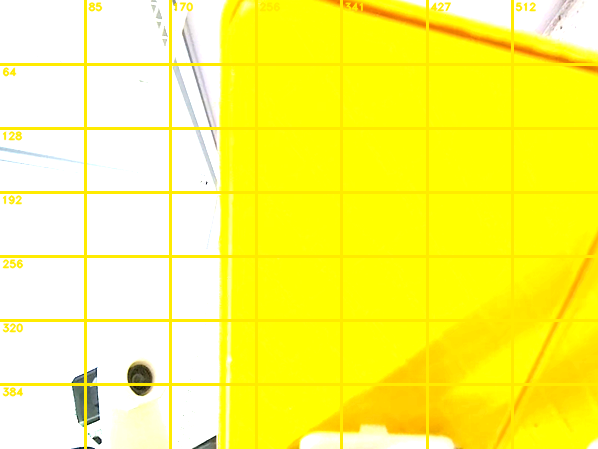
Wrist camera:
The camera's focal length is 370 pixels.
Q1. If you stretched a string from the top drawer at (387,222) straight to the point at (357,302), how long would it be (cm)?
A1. Roughly 1.7 cm

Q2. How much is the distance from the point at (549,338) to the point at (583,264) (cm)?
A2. Roughly 1.8 cm

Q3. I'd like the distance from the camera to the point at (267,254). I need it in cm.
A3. Roughly 6.7 cm

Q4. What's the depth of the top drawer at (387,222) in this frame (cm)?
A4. Roughly 6.1 cm

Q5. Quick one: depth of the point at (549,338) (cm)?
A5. Roughly 6.8 cm

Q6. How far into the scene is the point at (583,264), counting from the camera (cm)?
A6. Roughly 5.9 cm

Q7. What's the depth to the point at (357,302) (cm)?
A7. Roughly 6.9 cm

